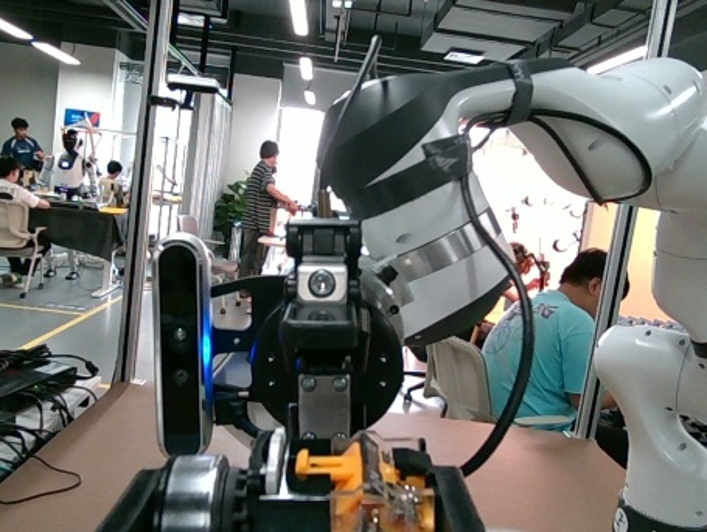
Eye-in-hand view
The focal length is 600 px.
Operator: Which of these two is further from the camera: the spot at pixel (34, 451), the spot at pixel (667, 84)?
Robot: spot at pixel (34, 451)
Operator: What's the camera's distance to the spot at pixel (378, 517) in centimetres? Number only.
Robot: 13.2
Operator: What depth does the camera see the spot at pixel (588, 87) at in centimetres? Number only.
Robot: 51.3
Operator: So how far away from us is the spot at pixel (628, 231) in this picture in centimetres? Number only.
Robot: 152.4
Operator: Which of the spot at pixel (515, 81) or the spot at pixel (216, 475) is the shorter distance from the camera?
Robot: spot at pixel (216, 475)
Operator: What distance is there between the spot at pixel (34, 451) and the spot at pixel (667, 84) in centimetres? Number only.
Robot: 114.1
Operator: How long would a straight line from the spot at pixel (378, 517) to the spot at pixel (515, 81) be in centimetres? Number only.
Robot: 42.1
